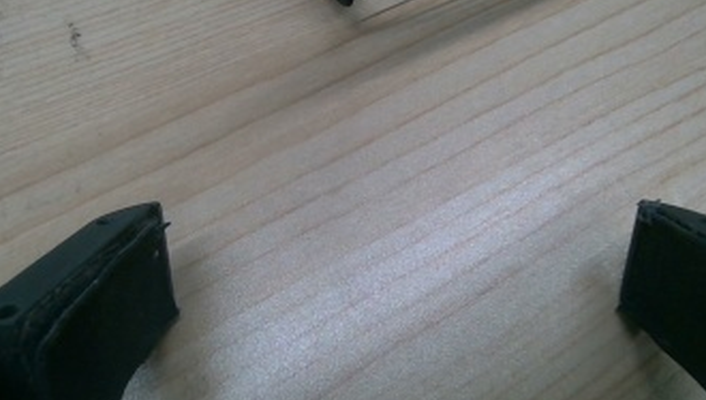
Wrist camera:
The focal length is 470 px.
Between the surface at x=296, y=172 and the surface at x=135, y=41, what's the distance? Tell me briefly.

They're about 6.3cm apart.

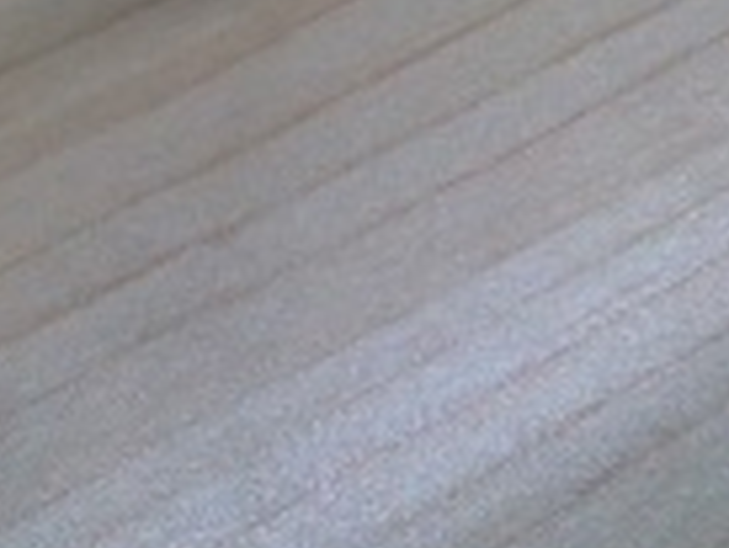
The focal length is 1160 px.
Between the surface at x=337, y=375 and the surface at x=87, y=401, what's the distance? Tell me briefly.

They're about 2.2cm apart.

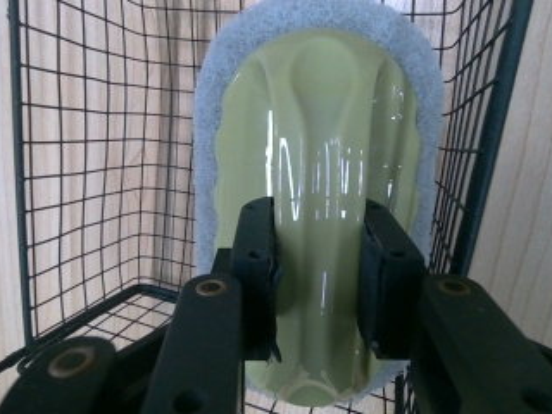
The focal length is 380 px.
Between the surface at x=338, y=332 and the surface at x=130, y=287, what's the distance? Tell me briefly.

They're about 15.6cm apart.

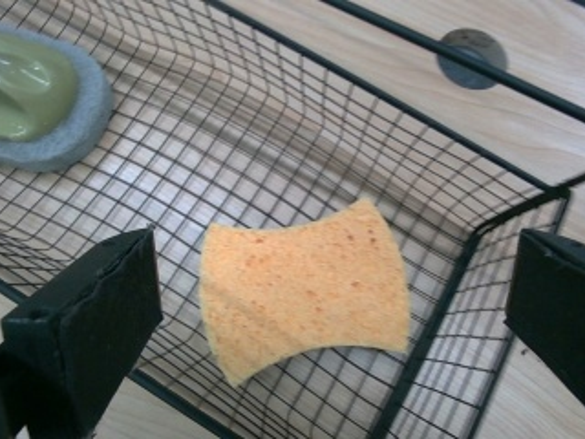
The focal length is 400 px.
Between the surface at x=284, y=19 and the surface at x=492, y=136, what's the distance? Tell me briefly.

They're about 15.9cm apart.

